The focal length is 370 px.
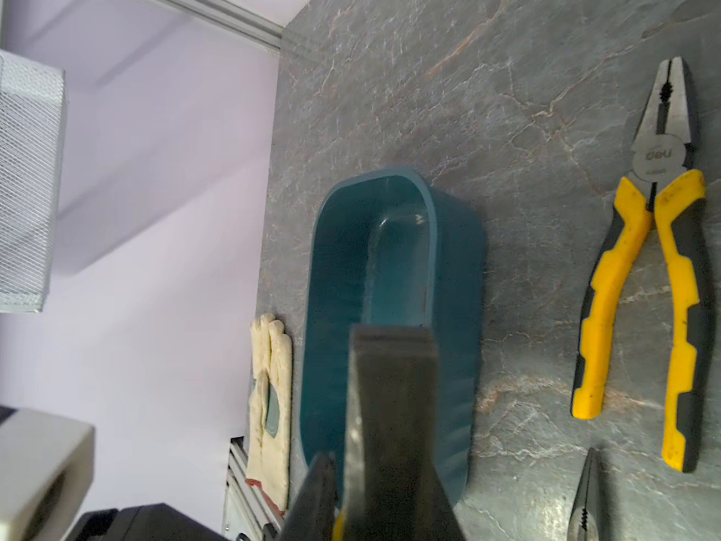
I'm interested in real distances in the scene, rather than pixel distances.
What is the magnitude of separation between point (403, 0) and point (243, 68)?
16.02 inches

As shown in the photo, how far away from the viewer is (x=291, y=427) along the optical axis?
0.520 meters

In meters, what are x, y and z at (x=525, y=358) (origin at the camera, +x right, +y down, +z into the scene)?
(0.106, 0.053, 0.239)

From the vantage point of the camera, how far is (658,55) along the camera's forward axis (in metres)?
0.188

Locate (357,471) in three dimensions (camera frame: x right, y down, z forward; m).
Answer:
(0.000, 0.034, 0.069)

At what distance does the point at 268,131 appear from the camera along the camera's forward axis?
0.706 m

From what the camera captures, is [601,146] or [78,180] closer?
[601,146]

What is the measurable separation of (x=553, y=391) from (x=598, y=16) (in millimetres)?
208

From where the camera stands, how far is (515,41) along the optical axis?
26.0cm

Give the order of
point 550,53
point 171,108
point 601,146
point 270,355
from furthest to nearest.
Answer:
point 171,108 > point 270,355 > point 550,53 > point 601,146

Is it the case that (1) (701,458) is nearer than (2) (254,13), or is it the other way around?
(1) (701,458)

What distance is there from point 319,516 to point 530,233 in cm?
21.8

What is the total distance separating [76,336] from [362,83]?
21.81 inches

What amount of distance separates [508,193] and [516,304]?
2.81 inches

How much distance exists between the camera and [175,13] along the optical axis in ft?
2.008

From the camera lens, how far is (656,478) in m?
0.180

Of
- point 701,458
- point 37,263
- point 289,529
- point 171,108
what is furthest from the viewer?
point 171,108

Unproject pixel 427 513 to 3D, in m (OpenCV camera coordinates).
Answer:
(0.013, 0.042, 0.070)

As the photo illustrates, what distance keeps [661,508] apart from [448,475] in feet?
0.364

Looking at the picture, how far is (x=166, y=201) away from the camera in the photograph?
631 mm

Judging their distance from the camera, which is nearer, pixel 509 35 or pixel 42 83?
pixel 509 35

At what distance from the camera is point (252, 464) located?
592mm

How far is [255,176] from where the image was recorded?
27.52 inches
